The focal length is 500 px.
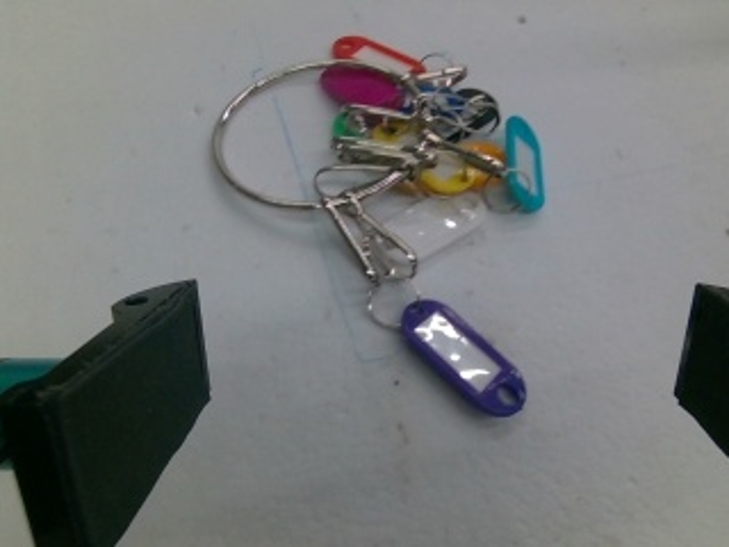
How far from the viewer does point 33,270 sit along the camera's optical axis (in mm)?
169

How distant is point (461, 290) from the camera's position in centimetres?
17.8

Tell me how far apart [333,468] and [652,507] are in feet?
0.321

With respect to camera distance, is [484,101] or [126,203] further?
[484,101]

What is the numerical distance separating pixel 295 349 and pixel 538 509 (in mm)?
89

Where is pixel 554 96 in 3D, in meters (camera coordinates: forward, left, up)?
(0.238, -0.094, 0.087)

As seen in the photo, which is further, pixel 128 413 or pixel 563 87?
pixel 563 87

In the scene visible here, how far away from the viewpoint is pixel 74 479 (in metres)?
0.056

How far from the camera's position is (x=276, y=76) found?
225 millimetres

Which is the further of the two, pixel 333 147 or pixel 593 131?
pixel 593 131

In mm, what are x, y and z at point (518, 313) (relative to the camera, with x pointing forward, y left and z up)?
(175, -56, -14)

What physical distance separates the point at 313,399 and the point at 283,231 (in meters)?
0.064

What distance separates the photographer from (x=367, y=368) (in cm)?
16.1

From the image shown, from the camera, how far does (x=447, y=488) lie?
0.144 meters

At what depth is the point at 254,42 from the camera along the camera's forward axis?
238 millimetres

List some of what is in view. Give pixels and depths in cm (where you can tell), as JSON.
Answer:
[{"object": "white mat", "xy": [80, 172], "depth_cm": 19.1}, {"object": "purple key tag", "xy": [463, 356], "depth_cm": 16.2}, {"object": "metal ring", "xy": [267, 137]}]

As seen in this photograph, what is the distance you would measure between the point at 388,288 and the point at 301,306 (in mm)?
31

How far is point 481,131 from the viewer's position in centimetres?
22.1
